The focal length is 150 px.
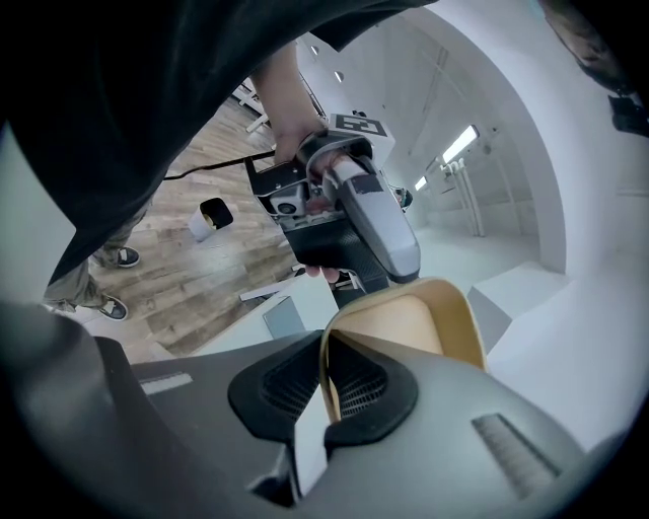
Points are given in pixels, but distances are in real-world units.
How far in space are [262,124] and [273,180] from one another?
3451mm

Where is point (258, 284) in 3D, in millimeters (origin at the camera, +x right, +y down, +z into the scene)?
(-636, 278, 1375)

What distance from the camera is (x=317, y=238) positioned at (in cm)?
16.3

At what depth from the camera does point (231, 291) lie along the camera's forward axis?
1104 millimetres

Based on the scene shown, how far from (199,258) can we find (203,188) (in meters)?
0.659

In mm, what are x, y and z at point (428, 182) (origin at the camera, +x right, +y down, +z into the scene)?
(2798, -1955, 3460)

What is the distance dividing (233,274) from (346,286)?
2082mm

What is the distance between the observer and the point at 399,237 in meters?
0.096

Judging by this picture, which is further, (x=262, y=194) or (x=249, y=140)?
(x=249, y=140)

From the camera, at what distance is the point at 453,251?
1.870 metres

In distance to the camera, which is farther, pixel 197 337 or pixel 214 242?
pixel 214 242

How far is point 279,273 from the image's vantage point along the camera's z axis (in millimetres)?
1698

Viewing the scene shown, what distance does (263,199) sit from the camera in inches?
5.25

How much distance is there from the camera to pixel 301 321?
1.852 ft

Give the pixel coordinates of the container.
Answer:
[416, 325]

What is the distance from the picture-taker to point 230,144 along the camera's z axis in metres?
1.480

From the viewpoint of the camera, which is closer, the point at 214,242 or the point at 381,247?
the point at 381,247

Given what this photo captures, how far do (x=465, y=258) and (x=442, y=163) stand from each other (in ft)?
6.860
